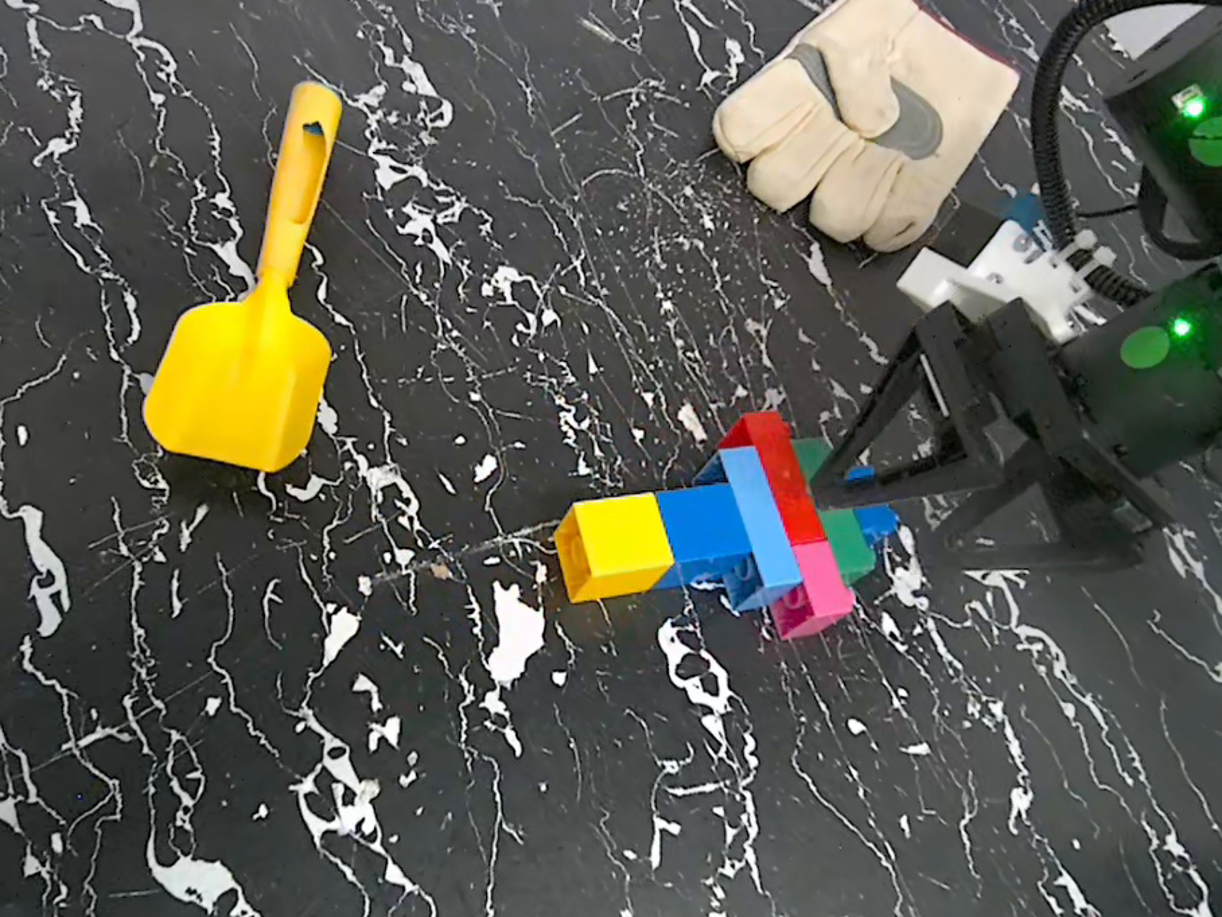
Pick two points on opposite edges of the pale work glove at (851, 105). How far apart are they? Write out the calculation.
True span ≈ 13.3 cm
Endpoints: (784, 50), (952, 189)
Span in the image = √((952 − 784)² + (189 − 50)²) = 218 px
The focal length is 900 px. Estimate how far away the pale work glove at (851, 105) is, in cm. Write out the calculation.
Distance from the camera = focal length × true span ÷ span in the image = 900 × 13.3 ÷ 218 = 54.9 cm
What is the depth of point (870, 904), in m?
0.37
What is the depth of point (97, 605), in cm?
35.0
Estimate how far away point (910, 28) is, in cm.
61.5
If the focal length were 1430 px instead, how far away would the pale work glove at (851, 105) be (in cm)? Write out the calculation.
Distance from the camera = focal length × true span ÷ span in the image = 1430 × 13.3 ÷ 218 = 87.2 cm
